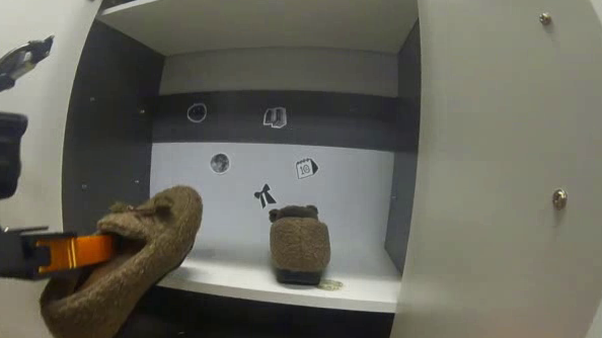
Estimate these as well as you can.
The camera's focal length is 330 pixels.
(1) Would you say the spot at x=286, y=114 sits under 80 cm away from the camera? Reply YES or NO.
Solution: YES
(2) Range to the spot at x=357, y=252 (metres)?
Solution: ~0.563 m
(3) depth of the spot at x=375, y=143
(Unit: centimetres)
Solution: ~63.0 cm
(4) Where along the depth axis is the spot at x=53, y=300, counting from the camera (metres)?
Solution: ~0.192 m
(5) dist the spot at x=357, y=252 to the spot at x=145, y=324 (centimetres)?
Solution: ~45.4 cm
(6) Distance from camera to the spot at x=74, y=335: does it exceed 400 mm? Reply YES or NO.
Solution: NO
